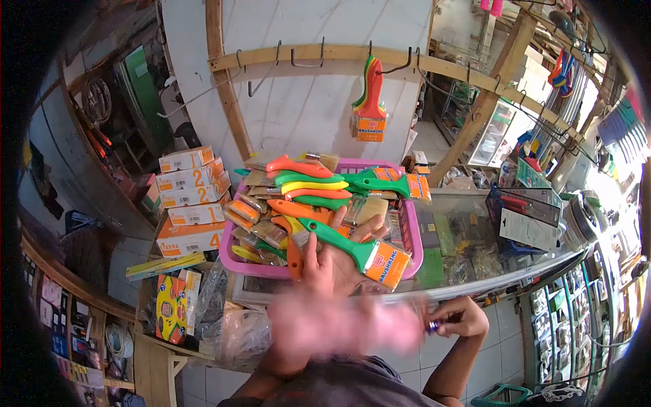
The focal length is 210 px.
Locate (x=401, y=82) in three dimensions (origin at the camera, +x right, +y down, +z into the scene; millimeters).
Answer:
(167, -323, 446)

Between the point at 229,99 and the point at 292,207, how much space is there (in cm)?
36.0

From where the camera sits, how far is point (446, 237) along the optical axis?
28.92 inches

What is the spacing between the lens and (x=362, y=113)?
1.311 feet

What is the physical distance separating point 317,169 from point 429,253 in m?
0.53

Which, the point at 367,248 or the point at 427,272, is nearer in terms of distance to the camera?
the point at 367,248

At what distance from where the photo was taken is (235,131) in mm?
545

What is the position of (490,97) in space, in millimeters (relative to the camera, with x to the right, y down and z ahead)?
(447, -322, 418)

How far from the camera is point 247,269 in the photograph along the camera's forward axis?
35.8 cm

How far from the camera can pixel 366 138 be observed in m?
0.45

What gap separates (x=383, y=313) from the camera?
253mm

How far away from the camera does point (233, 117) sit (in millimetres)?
501

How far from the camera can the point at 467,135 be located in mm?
549

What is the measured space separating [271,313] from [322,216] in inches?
8.68

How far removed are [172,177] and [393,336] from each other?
27.87 inches

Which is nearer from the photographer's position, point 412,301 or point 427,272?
point 412,301

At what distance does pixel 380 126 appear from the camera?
424 mm

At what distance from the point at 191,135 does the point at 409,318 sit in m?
0.85

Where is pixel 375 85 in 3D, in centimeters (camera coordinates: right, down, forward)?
(7.4, -23.6, 34.6)

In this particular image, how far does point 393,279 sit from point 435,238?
19.40 inches
